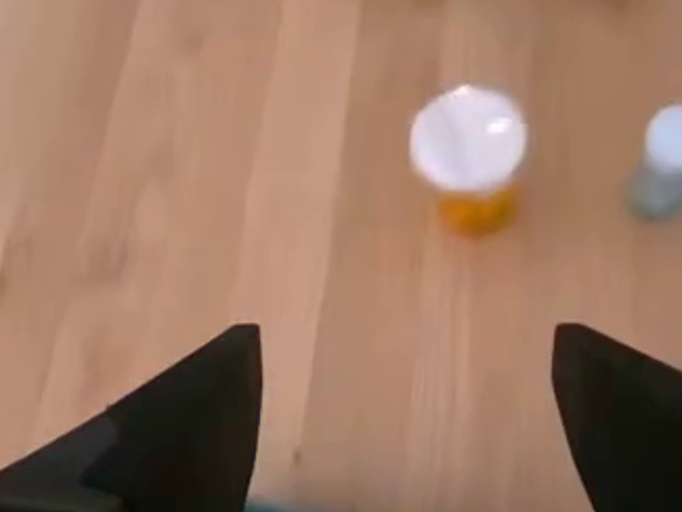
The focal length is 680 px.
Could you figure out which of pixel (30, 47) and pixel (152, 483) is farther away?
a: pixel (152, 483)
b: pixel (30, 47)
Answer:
b
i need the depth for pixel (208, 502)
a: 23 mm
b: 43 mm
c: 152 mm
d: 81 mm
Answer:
d
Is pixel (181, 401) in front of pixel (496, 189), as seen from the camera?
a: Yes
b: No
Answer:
a
